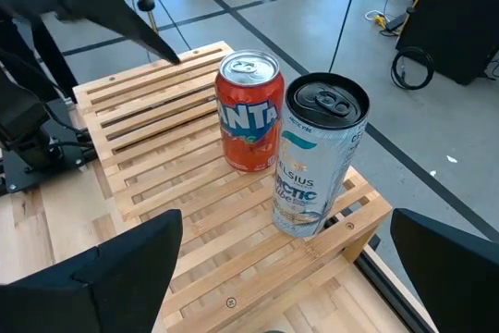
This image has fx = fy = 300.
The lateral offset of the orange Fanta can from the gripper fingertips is 2.2 cm left.
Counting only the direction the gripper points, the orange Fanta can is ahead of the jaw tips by 17.3 cm.
